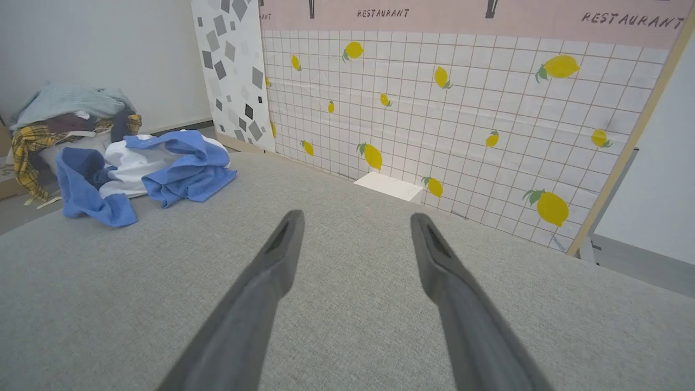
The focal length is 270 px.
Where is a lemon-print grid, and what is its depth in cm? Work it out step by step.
Pixel: (428, 133)
Opposite edges: (273, 119), (620, 150)
Apparent size = sqrt((620 - 273)**2 + (150 - 119)**2) = 348 px
Physical size ~ 119.7 cm
Distance = focal length * physical size / apparent size = 270 * 119.7 / 348 = 92.9 cm
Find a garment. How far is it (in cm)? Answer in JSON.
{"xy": [58, 99], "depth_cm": 100.7}
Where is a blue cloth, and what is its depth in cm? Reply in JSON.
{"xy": [80, 205], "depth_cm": 33.5}
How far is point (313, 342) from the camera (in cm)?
22.2
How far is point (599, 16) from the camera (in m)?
0.531
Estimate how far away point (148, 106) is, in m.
1.592
